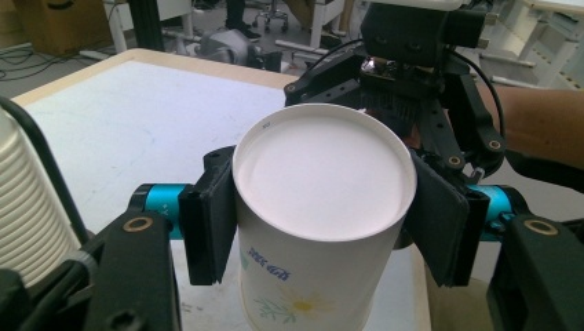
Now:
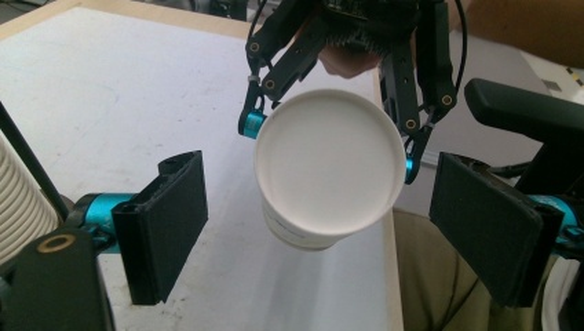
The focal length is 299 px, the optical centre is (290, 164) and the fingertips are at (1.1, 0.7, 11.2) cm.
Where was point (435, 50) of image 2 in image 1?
[470, 104]
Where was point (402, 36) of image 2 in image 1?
[430, 94]
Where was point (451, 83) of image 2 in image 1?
[494, 130]
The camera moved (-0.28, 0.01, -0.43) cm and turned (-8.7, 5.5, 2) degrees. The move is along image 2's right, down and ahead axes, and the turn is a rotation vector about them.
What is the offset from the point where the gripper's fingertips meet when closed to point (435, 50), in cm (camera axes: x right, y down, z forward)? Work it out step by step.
Same point in image 1: (470, 104)
Lens distortion: small
Corrected for the turn = (470, 104) rotated by (8.7, -5.5, -2) degrees = (437, 54)
Shift in y = 54 - 50 = 4 px, too small to triangulate
Depth by eye ≈ 15.4 cm
Right of the camera = (x - centre x) * depth / focal length = (435 - 290) * 15.4 / 299 = 7.5 cm
Down from the camera = (y - centre y) * depth / focal length = (50 - 164) * 15.4 / 299 = -5.9 cm
Offset = (right, down, depth) - fingertips = (7.5, -5.9, 15.4) - (1.1, 0.7, 11.2) = (6.4, -6.6, 4.2) cm
Would the fingertips close on that exact spot? no
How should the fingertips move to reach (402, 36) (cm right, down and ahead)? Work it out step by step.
Same point in image 1: (430, 94)
Lens distortion: small
Corrected for the turn = (430, 94) rotated by (8.7, -5.5, -2) degrees = (399, 43)
Shift in y = 43 - 36 = 7 px, too small to triangulate
Depth by eye ≈ 15.5 cm
Right of the camera = (x - centre x) * depth / focal length = (402 - 290) * 15.5 / 299 = 5.8 cm
Down from the camera = (y - centre y) * depth / focal length = (36 - 164) * 15.5 / 299 = -6.6 cm
Offset = (right, down, depth) - fingertips = (5.8, -6.6, 15.5) - (1.1, 0.7, 11.2) = (4.7, -7.3, 4.3) cm
Would the fingertips close on that exact spot? no
